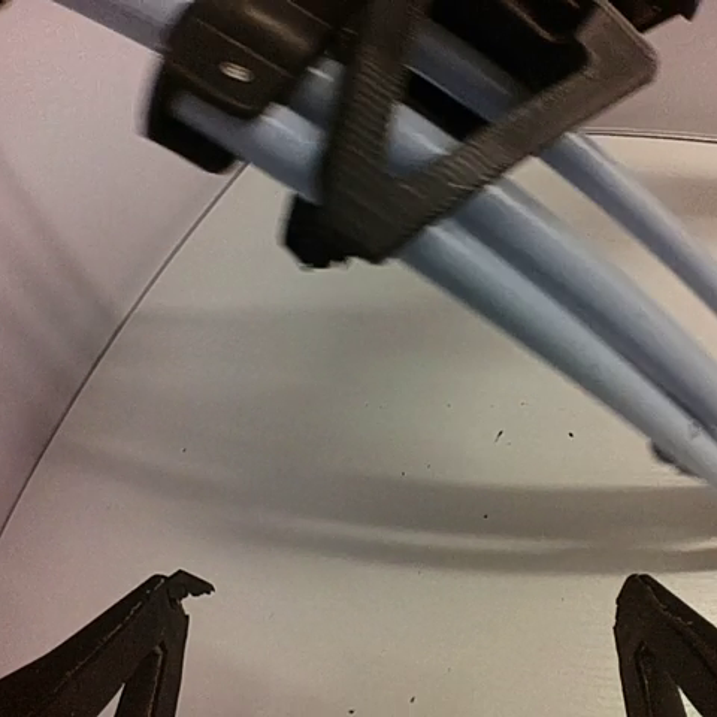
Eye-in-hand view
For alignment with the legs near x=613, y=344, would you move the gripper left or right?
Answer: Right.
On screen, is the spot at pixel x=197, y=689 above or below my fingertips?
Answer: Below.
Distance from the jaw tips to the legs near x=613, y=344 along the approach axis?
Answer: 2.2 inches.
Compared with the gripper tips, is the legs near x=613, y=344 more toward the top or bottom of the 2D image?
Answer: Top.
